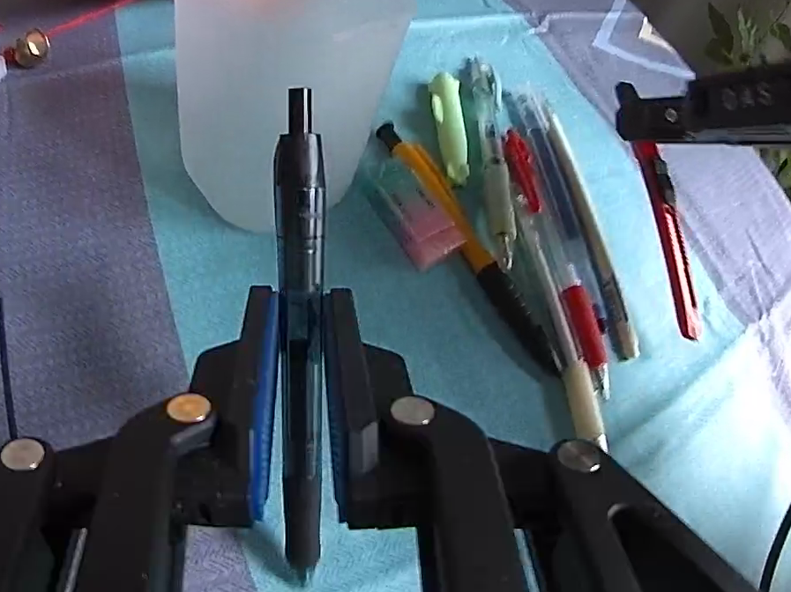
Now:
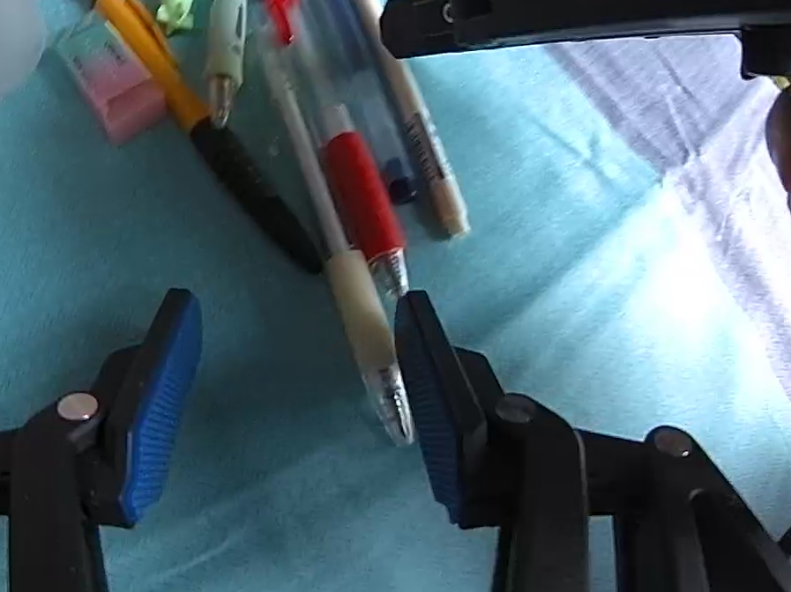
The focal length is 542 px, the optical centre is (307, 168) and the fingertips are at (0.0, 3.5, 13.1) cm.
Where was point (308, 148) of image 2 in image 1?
[553, 292]
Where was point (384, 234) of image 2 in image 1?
[597, 353]
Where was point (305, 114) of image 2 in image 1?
[550, 267]
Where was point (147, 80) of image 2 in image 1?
[452, 226]
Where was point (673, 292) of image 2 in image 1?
[744, 409]
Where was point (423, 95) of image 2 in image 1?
[614, 262]
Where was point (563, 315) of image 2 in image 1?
[681, 417]
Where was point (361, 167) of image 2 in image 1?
[584, 308]
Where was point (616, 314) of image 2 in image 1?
[710, 419]
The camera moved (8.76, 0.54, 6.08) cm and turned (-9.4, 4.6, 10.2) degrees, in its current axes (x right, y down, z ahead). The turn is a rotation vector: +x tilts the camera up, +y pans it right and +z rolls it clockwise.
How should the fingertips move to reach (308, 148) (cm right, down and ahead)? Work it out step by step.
In image 1: (553, 292)
Lens distortion: too large to triangulate
Depth by eye ≈ 15.0 cm
Right of the camera = (x − centre x) × depth / focal length = (308 − 307) × 15.0 / 542 = 0.0 cm
Down from the camera = (y − centre y) × depth / focal length = (148 − 168) × 15.0 / 542 = -0.6 cm
Offset = (right, down, depth) − fingertips = (0.0, -0.6, 15.0) − (0.0, 3.5, 13.1) = (0.0, -4.1, 1.9) cm
Between the fingers? no
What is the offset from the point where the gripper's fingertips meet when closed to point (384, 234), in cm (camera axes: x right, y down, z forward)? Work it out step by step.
In image 1: (597, 353)
Lens distortion: too large to triangulate
Depth by eye ≈ 13.6 cm
Right of the camera = (x − centre x) × depth / focal length = (384 − 307) × 13.6 / 542 = 1.9 cm
Down from the camera = (y − centre y) × depth / focal length = (234 − 168) × 13.6 / 542 = 1.7 cm
Offset = (right, down, depth) − fingertips = (1.9, 1.7, 13.6) − (0.0, 3.5, 13.1) = (1.9, -1.8, 0.5) cm
Between the fingers? maybe
